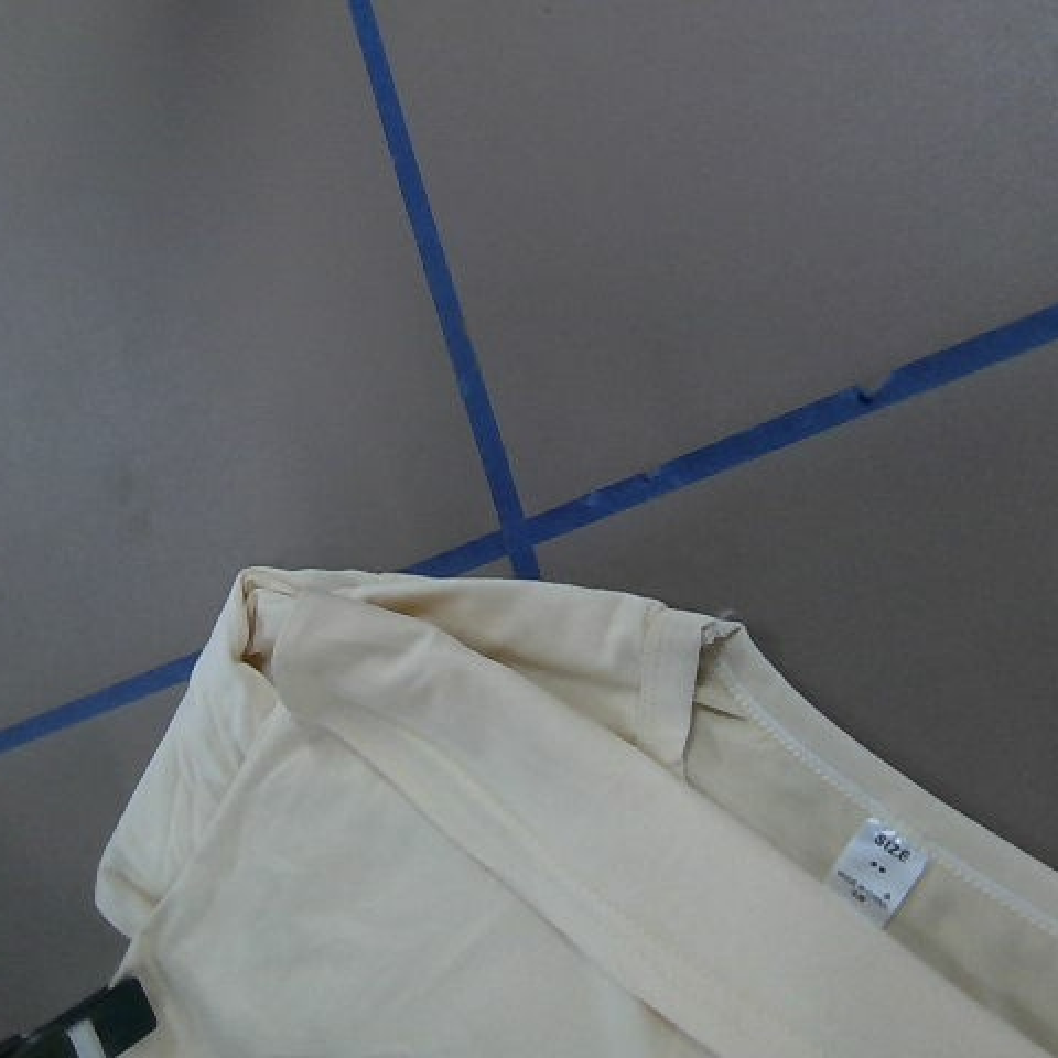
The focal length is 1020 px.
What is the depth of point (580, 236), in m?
0.364
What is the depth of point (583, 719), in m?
0.336
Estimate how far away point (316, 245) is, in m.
0.418
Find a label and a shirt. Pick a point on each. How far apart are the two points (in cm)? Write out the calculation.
Label: pixel (878, 869), depth ≈ 29.8 cm
Shirt: pixel (477, 816), depth ≈ 35.1 cm
Gap in the image plane ≈ 12.0 cm
Depth gap = 35.1 - 29.8 = 5.3 cm
Distance = √(gap in the image plane² + depth gap²) = √(12.0² + 5.3²) = 13.1 cm
